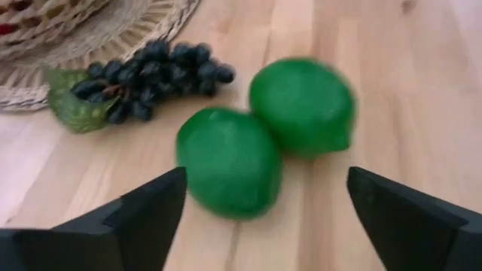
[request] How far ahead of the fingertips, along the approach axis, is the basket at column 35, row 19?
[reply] 169 mm
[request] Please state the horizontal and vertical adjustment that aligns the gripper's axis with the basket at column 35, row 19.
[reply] left: 218 mm / up: 84 mm
